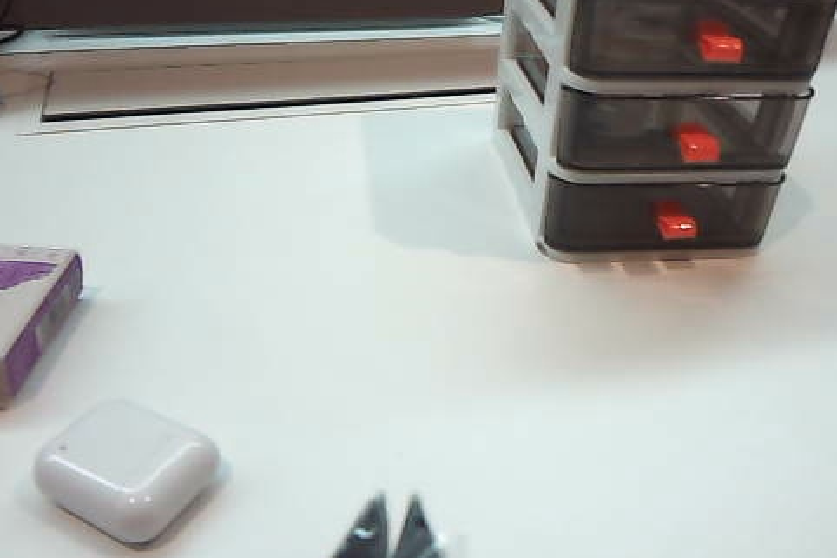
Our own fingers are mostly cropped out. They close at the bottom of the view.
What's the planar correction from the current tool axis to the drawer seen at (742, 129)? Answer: Move the gripper 14.1 centimetres to the right and 7.4 centimetres down.
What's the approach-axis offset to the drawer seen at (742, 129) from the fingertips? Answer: Looks like 30.4 centimetres.
